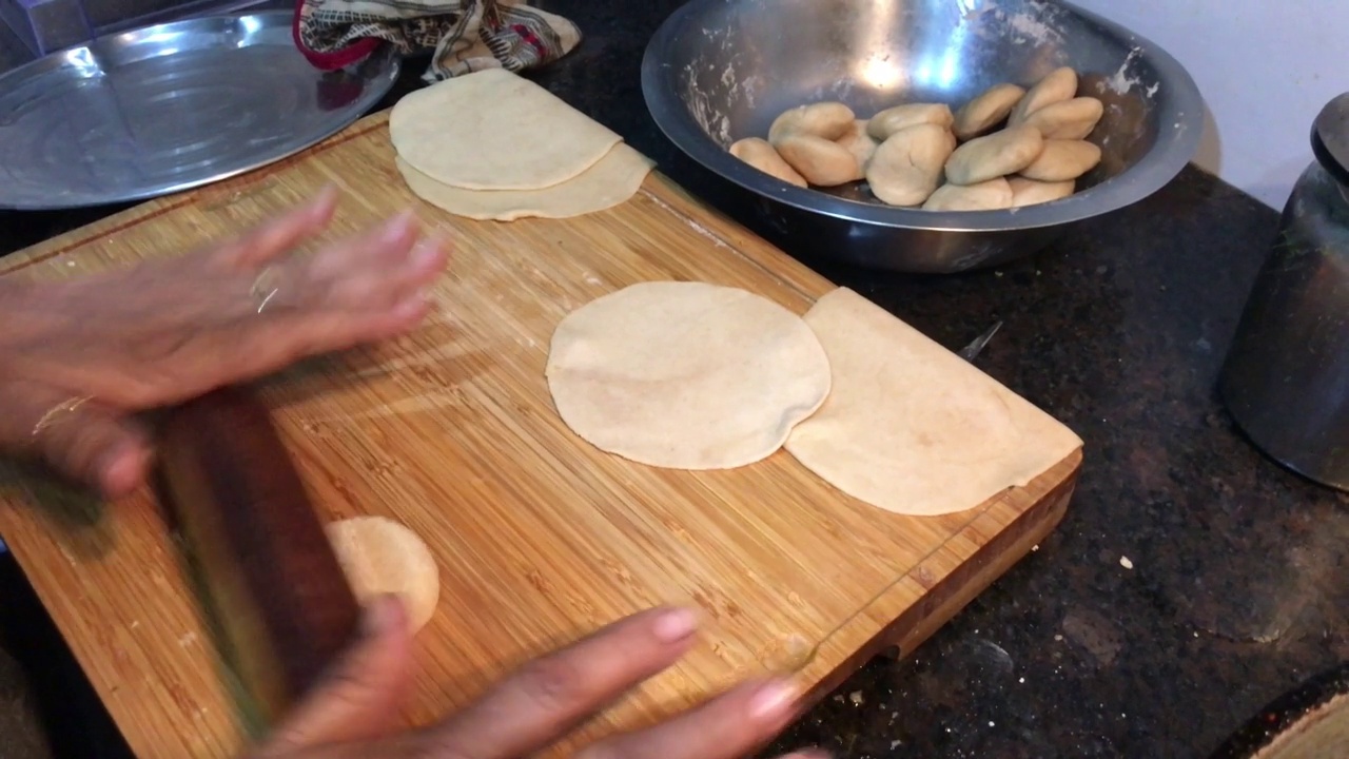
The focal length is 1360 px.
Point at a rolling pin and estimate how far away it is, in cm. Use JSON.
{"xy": [253, 550], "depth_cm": 53.2}
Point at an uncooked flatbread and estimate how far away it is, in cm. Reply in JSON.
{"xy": [916, 417], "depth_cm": 62.4}
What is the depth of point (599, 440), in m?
0.625
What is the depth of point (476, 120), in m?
0.809
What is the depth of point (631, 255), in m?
0.722
